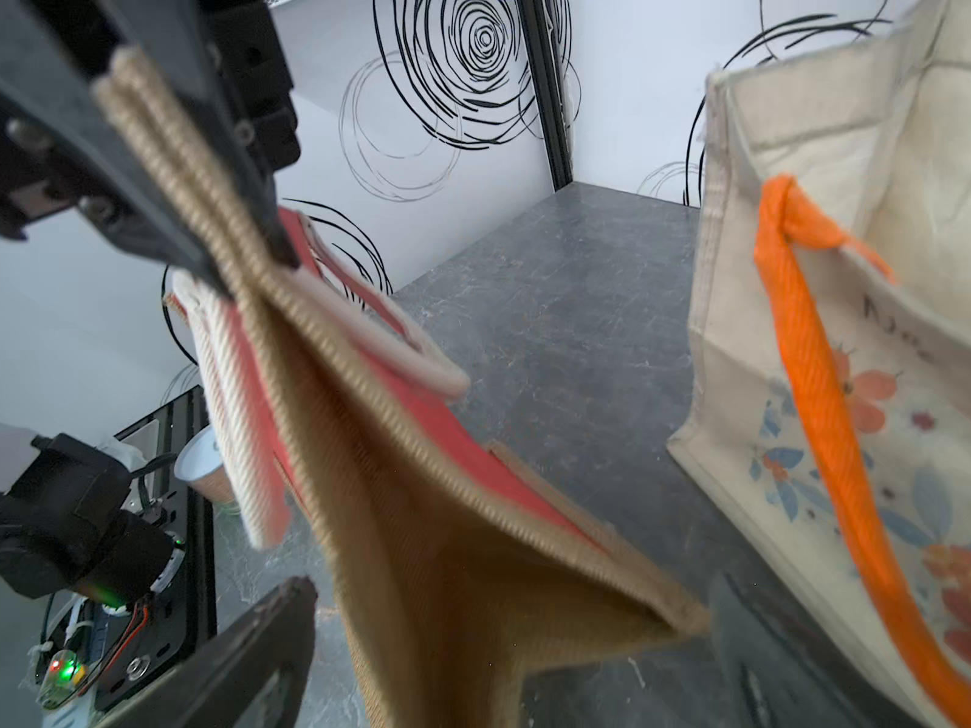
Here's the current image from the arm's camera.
the canvas bag seen at 916,494 less than 0.1 m from the end effector fingertips
Yes or no? no
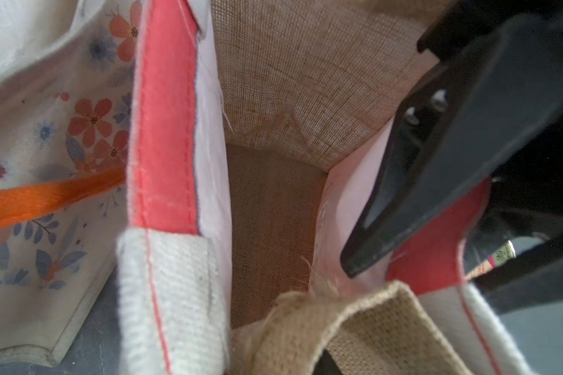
the canvas bag seen at 315,62 less than 0.3 m from the end effector fingertips
Yes or no? yes
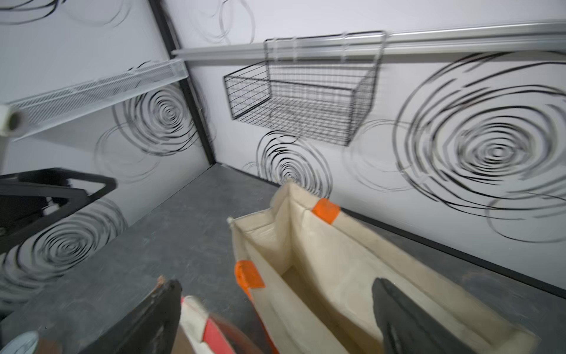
the bag seen at 311,260 less than 0.5 m from the end effector fingertips
Yes or no? yes
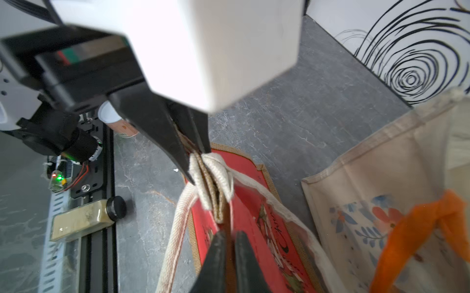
the bag seen at 395,173 less than 0.07 m from the end effector fingertips
Yes or no? no
